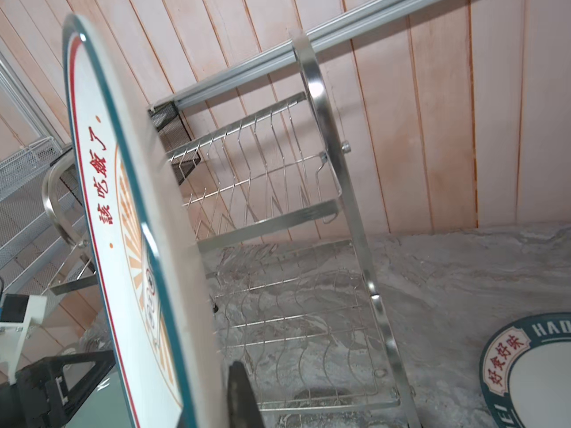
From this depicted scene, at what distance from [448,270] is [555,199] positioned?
0.620 ft

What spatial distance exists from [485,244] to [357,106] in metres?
0.295

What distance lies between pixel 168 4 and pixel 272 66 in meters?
0.229

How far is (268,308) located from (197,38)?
1.652 ft

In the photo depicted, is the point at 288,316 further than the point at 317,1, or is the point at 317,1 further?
the point at 288,316

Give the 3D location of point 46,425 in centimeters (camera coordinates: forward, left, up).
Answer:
(25.7, 24.2, -20.5)

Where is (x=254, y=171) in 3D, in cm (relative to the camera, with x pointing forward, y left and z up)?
(67.1, 7.5, 9.0)

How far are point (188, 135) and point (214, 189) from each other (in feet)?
0.558

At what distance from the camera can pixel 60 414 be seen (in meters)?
0.263

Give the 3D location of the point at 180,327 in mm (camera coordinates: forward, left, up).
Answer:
(58, 22, -22)

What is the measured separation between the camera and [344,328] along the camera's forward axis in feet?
1.700

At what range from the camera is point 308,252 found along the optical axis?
678 mm

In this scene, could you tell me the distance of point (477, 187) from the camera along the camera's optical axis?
23.20 inches

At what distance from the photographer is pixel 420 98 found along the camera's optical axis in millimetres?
525

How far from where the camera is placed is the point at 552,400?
15.43 inches

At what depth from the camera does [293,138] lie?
0.607 m

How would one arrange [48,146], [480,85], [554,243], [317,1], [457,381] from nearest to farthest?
1. [457,381]
2. [317,1]
3. [480,85]
4. [554,243]
5. [48,146]

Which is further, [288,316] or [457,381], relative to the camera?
[288,316]

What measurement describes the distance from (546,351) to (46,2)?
0.982 metres

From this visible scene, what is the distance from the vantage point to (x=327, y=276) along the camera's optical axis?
610 millimetres

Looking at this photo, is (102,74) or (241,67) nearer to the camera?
(102,74)

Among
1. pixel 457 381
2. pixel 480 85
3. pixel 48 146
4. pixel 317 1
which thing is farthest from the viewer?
pixel 48 146

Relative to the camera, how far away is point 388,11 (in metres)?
0.436
